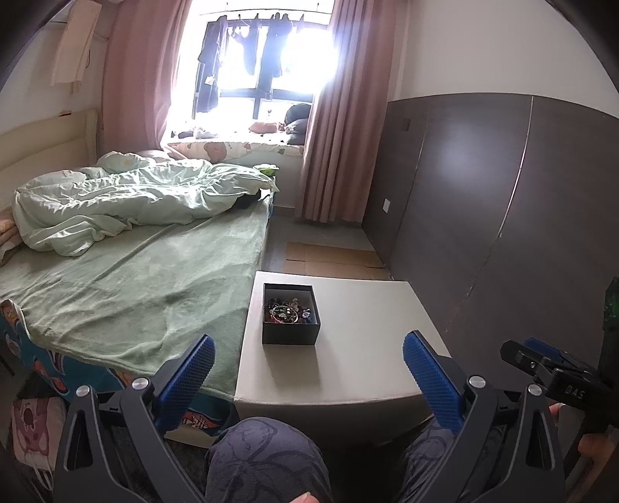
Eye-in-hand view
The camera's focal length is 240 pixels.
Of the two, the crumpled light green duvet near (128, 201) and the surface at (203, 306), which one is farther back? Probably the crumpled light green duvet near (128, 201).
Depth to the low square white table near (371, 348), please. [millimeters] Somewhere near 452 mm.
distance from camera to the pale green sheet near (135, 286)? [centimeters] Roughly 47.2 cm from the viewpoint.
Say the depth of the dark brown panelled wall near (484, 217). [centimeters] I'd estimate 72.2 cm.
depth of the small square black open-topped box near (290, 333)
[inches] 16.4 in or so.
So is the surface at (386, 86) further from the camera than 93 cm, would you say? Yes
